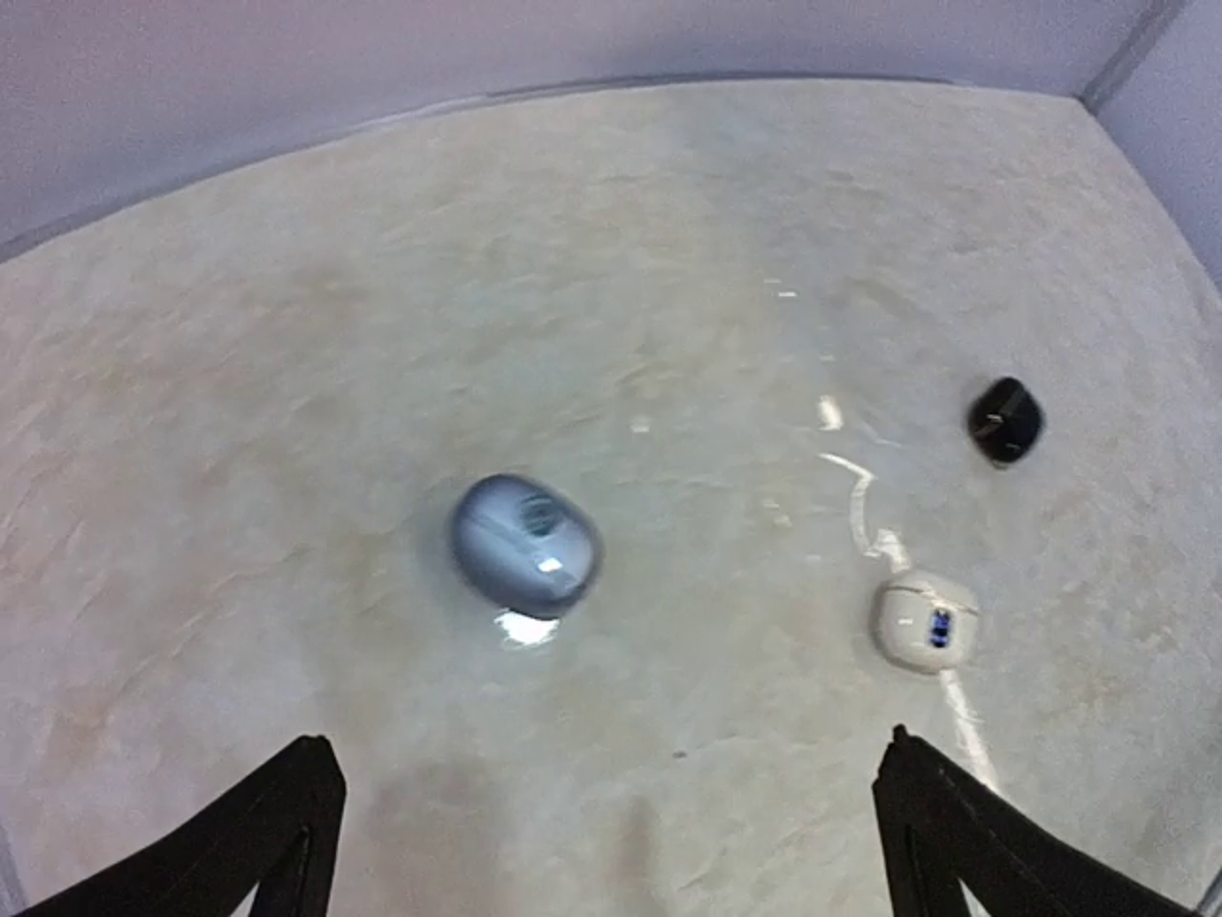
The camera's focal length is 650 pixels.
Operator: what is distance of the black case @ (1005,419) to the camera
Robot: 12.8 inches.
Operator: ok so the lavender case @ (526,543) and the white case @ (928,621), which one is further away from the camera in this shot
Robot: The white case.
Operator: narrower than 1.6 inches, the lavender case @ (526,543)? Answer yes or no.
Robot: No.
Operator: How far do you reckon the white case @ (928,621) is from the lavender case @ (526,543)?
Robot: 8.0 inches.
